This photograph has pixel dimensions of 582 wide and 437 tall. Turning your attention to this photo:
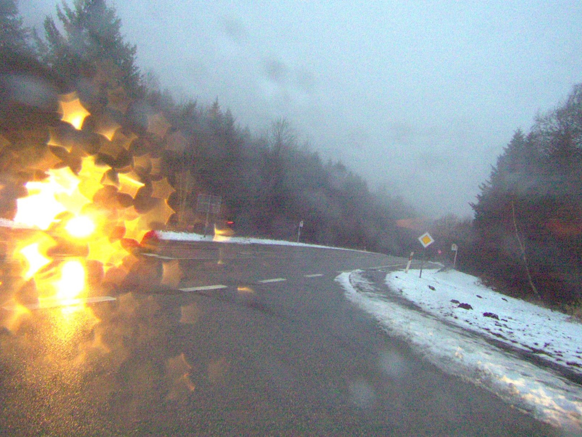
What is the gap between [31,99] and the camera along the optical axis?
1136 inches

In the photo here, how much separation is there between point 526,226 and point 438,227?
12.6 metres

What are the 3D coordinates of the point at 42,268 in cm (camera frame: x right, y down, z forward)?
(-529, 102, 772)

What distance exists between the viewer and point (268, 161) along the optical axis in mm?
56990

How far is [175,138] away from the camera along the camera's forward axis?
102ft

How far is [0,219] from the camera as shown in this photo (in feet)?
63.7

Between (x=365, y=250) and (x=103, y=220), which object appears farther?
(x=365, y=250)

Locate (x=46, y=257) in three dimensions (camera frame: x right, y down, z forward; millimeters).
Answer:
(-6147, 942, 9104)

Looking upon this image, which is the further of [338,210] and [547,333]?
[338,210]

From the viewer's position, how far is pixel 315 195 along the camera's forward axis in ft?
196

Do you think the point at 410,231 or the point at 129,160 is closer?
the point at 410,231

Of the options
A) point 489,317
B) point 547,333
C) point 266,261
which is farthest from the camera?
point 266,261

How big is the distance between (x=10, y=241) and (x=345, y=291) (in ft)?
33.9

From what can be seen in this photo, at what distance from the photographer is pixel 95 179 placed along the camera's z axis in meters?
32.1

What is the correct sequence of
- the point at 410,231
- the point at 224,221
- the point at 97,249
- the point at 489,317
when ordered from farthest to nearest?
1. the point at 224,221
2. the point at 410,231
3. the point at 97,249
4. the point at 489,317

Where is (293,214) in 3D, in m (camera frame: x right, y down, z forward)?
(0.50, -0.69, 65.02)

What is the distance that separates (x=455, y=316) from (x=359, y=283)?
4.17m

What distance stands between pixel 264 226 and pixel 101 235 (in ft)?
149

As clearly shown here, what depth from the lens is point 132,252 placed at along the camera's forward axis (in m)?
12.3

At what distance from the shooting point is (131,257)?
12033 millimetres

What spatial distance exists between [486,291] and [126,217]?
18073mm

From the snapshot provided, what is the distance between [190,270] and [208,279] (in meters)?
1.20

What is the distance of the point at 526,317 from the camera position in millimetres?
10631
